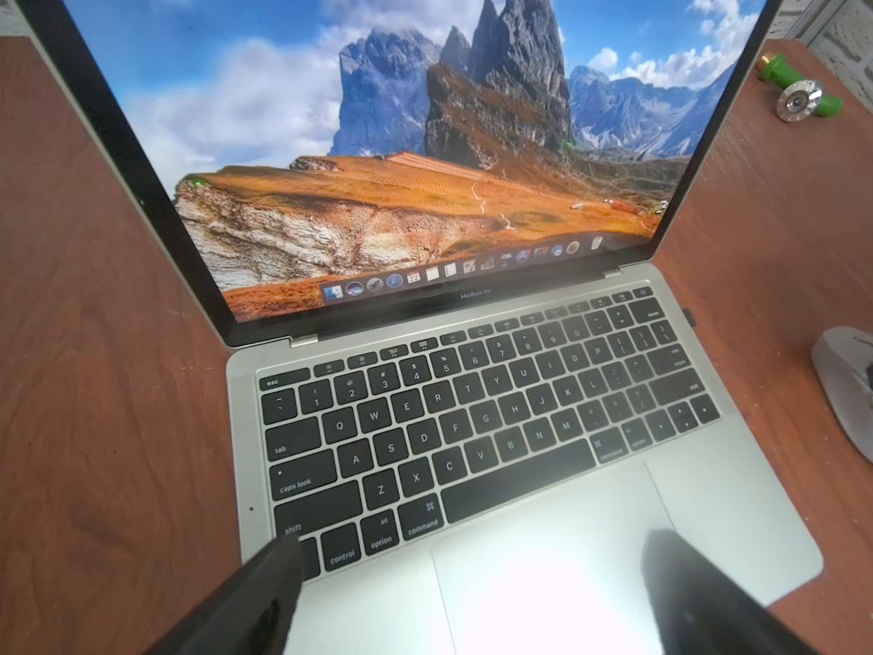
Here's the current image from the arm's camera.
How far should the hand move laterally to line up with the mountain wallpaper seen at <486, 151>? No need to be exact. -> right: 5 mm
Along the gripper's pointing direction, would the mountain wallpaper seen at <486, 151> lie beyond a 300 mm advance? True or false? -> false
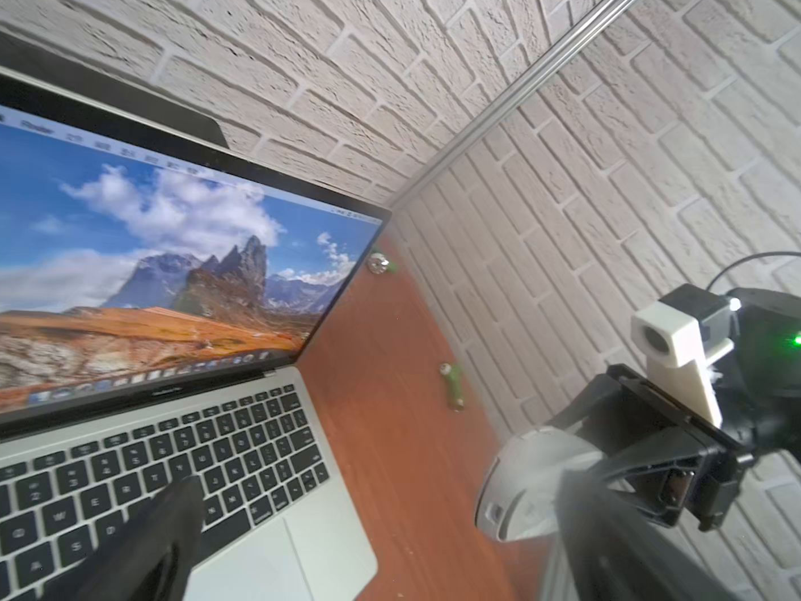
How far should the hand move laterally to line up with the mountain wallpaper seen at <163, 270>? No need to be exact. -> left: 140 mm
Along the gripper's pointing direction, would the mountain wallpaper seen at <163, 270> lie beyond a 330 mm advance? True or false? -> false
